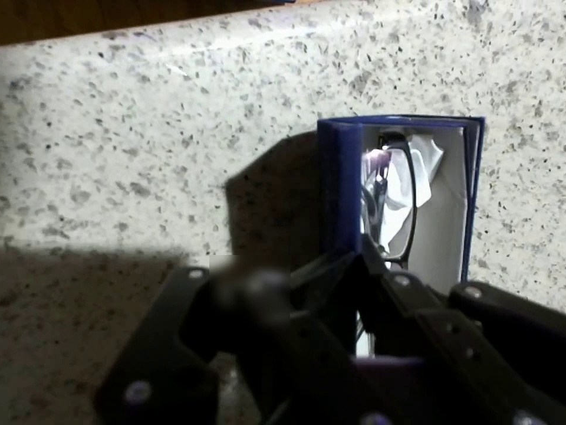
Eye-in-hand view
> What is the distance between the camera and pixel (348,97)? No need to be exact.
Around 24 cm.
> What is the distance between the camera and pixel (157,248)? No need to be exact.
Around 23 cm.
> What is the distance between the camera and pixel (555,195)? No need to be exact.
Around 31 cm.
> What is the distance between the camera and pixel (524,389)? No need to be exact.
Around 8 cm.
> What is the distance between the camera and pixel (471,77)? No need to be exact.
Around 26 cm.
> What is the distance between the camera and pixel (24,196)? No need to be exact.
Around 20 cm.
